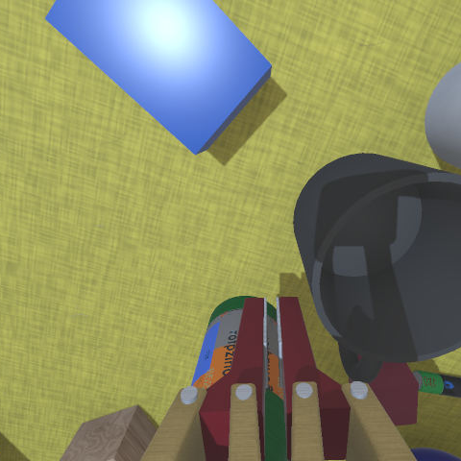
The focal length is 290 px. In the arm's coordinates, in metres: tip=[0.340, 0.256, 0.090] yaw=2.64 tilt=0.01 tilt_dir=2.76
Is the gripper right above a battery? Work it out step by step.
Battery: pixel (448, 385)
Where the gripper would land: (269, 258)
Gap right in the image ≈ 0.129 m
Gap up in the image ≈ -0.103 m
Image right, in the arm's axes = (cos(yaw), sin(yaw)) = (cos(2.64), sin(2.64)) = (-0.877, 0.481)
Image up, in the arm's axes = (-sin(yaw), cos(yaw)) = (-0.481, -0.877)
Move = gap right × image right + gap up × image up = 0.129 × (-0.877, 0.481) + (-0.103) × (-0.481, -0.877) = (-0.064, 0.152) m
New position = tip + move = (0.340, 0.256) + (-0.064, 0.152) = (0.276, 0.408) m
Distance to move = √((-0.064)² + 0.152²) = 0.165 m
Lined up (within 0.02 m)? 0.165 ≥ 0.02, so no
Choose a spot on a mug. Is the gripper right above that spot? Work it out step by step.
Mug: pixel (404, 258)
Where the gripper would land: (269, 258)
Gap right in the image ≈ 0.085 m
Gap up in the image ≈ 0.000 m
Image right, in the arm's axes = (cos(yaw), sin(yaw)) = (cos(2.64), sin(2.64)) = (-0.877, 0.481)
Image up, in the arm's axes = (-sin(yaw), cos(yaw)) = (-0.481, -0.877)
Move = gap right × image right + gap up × image up = 0.085 × (-0.877, 0.481) + 0.000 × (-0.481, -0.877) = (-0.075, 0.041) m
New position = tip + move = (0.340, 0.256) + (-0.075, 0.041) = (0.265, 0.297) m
Distance to move = √((-0.075)² + 0.041²) = 0.085 m
Lined up (within 0.02 m)? 0.085 ≥ 0.02, so no
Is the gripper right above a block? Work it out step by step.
Block: pixel (397, 392)
Where the gripper would land: (269, 258)
Gap right in the image ≈ 0.078 m
Gap up in the image ≈ -0.080 m
Image right, in the arm's axes = (cos(yaw), sin(yaw)) = (cos(2.64), sin(2.64)) = (-0.877, 0.481)
Image up, in the arm's axes = (-sin(yaw), cos(yaw)) = (-0.481, -0.877)
Move = gap right × image right + gap up × image up = 0.078 × (-0.877, 0.481) + (-0.080) × (-0.481, -0.877) = (-0.030, 0.108) m
New position = tip + move = (0.340, 0.256) + (-0.030, 0.108) = (0.310, 0.364) m
Distance to move = √((-0.030)² + 0.108²) = 0.112 m
Lined up (within 0.02 m)? 0.112 ≥ 0.02, so no
